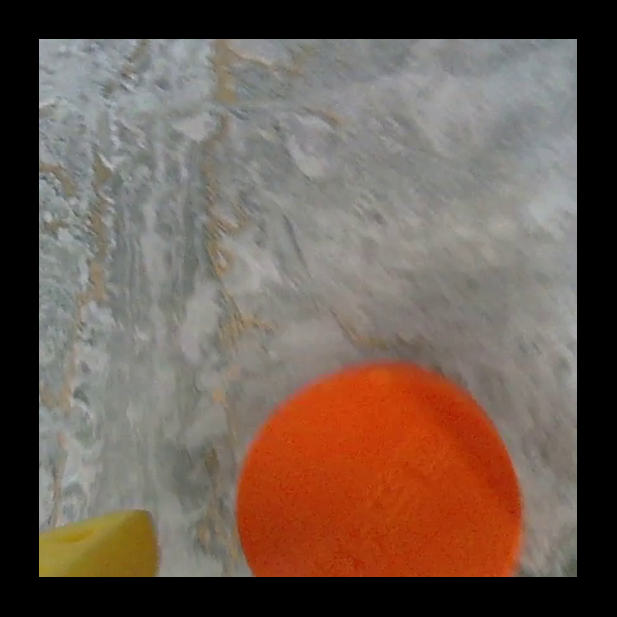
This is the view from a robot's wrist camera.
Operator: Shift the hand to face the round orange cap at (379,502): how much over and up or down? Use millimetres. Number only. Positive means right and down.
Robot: -1, -11
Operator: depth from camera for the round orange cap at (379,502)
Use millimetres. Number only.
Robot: 85
